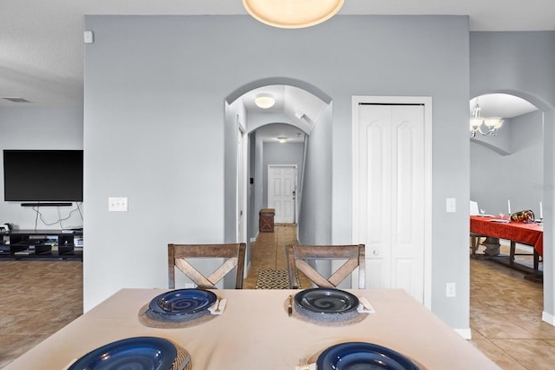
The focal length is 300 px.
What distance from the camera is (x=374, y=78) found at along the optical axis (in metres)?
2.48

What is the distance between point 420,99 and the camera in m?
2.46

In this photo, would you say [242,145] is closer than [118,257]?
No

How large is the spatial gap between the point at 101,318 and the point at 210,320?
16.6 inches

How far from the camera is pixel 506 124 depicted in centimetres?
654

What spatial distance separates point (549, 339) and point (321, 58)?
305 cm

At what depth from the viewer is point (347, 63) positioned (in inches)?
97.5

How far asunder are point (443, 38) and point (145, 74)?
8.14ft

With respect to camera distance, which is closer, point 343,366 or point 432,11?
point 343,366

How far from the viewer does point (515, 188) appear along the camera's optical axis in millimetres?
6419

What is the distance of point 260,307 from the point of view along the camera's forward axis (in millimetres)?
1237

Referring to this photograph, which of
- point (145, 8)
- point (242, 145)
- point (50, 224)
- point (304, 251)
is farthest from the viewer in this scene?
point (50, 224)

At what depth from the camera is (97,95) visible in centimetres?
247

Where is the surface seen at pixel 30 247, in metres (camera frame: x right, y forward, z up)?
(-4.51, 5.43, -1.14)

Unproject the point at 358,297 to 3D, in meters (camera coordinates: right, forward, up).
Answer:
(0.37, 1.36, -0.51)

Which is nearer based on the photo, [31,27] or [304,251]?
[304,251]

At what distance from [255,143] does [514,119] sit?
18.7 feet

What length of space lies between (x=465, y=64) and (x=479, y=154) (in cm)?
551

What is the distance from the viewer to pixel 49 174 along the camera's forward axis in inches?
210

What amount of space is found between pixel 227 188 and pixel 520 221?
14.4 feet

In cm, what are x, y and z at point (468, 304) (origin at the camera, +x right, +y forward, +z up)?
(159, 247, -100)

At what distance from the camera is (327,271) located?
328 cm

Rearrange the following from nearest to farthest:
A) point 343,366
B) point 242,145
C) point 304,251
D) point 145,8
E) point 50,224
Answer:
1. point 343,366
2. point 304,251
3. point 145,8
4. point 242,145
5. point 50,224
